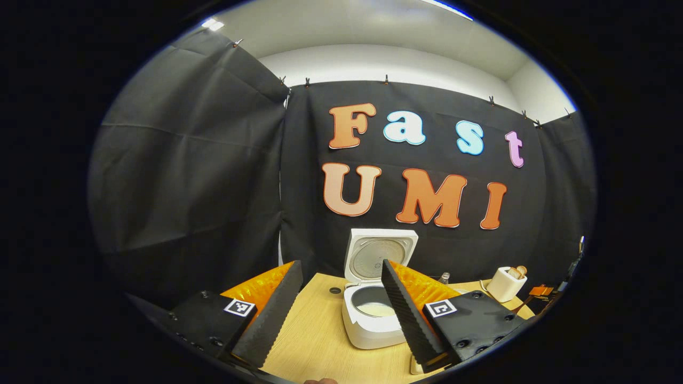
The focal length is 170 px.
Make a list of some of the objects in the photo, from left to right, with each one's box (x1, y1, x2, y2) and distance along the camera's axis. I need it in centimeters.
- orange letter: [322, 163, 382, 217], 93.6 cm
- orange letter: [329, 103, 376, 149], 91.0 cm
- blue letter: [384, 111, 426, 145], 82.9 cm
- orange letter: [396, 169, 467, 228], 80.5 cm
- blue letter: [456, 121, 483, 155], 72.5 cm

